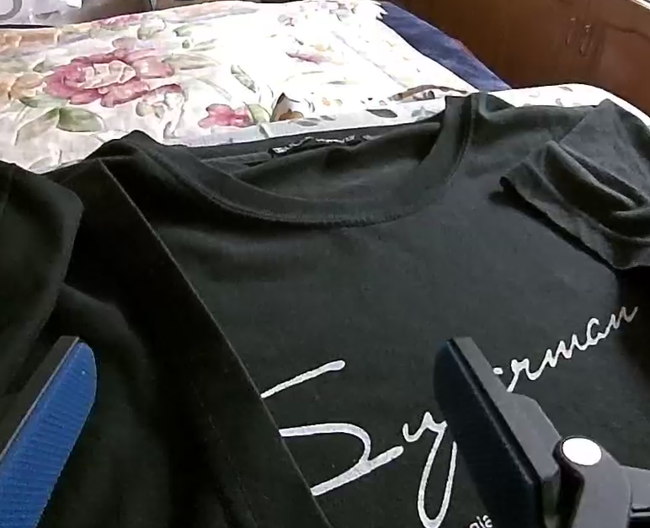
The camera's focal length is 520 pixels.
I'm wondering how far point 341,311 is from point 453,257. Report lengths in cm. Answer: ~6.2 cm.
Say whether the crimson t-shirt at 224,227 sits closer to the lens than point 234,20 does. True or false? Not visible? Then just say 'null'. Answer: null
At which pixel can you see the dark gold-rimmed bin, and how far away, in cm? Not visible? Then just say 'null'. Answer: null
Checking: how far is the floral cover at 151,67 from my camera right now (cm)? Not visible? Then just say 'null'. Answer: ~88.9 cm.
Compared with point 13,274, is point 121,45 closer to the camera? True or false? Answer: False.
